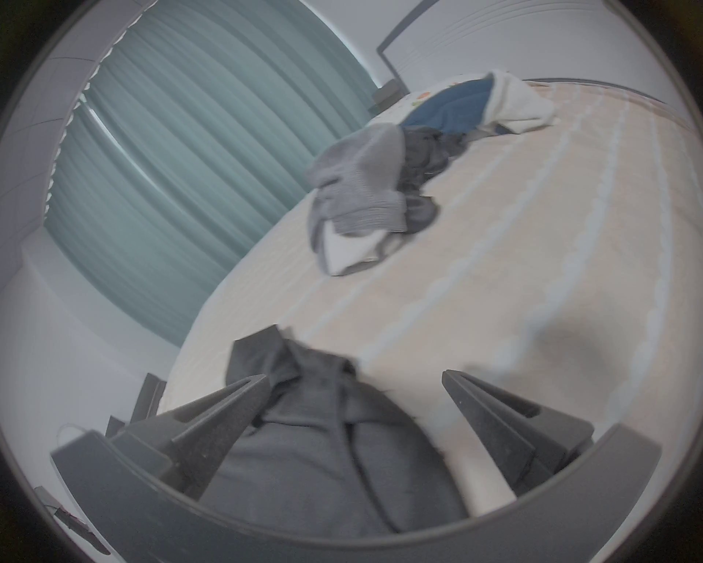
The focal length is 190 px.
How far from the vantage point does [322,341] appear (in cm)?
20.8

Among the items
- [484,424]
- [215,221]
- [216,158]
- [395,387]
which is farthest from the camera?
[215,221]

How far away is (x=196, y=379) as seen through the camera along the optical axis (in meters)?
0.403

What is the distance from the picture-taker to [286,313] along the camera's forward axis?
0.973 ft

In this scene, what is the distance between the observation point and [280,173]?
1.188m

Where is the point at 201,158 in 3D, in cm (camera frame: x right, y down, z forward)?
(-105.1, -85.9, 96.1)

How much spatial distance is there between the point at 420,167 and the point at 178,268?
1.931m

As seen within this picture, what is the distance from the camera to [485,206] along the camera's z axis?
17.2 cm

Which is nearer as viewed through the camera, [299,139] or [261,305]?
[261,305]

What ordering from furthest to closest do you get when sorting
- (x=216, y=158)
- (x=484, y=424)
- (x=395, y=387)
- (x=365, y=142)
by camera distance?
(x=216, y=158) → (x=365, y=142) → (x=395, y=387) → (x=484, y=424)

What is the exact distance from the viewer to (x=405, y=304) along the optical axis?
17.0cm

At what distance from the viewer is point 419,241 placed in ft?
0.686

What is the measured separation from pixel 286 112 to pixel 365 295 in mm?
1465

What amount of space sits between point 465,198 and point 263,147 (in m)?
1.400

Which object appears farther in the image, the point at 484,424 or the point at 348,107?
the point at 348,107

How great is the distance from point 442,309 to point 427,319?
15 millimetres

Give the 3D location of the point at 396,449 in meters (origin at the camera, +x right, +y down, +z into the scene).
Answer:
(0.027, 0.101, 0.090)

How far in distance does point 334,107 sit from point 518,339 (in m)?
1.605

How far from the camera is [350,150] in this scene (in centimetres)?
24.5

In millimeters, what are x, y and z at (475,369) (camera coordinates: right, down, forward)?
(81, 57, 103)

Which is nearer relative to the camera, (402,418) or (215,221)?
(402,418)

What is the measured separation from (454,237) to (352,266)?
0.126 m

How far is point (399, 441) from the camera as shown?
93 millimetres
